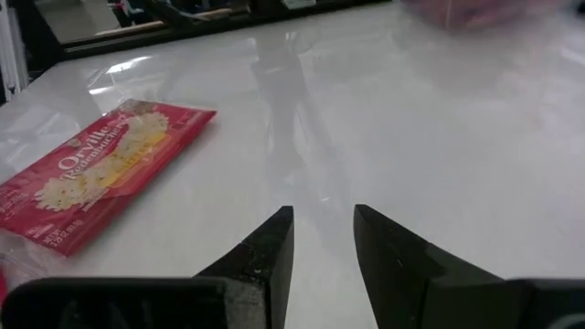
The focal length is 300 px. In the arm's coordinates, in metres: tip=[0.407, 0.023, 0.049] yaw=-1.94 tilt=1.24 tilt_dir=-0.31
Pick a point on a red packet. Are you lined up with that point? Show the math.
Red packet: pixel (64, 197)
Where the gripper would land, going straight down: (333, 287)
Error right in the image ≈ -0.173 m
Error up in the image ≈ 0.066 m
Image right, in the arm's axes = (cos(yaw), sin(yaw)) = (cos(-1.94), sin(-1.94)) = (-0.361, -0.933)
Image up, in the arm's axes = (-sin(yaw), cos(yaw)) = (0.933, -0.361)
Move = error right × image right + error up × image up = -0.173 × (-0.361, -0.933) + 0.066 × (0.933, -0.361) = (0.124, 0.138) m
Target = tip + move = (0.407, 0.023) + (0.124, 0.138) = (0.531, 0.161) m
Distance to move = √(0.124² + 0.138²) = 0.186 m
Lined up (within 0.02 m)? 0.186 ≥ 0.02, so no
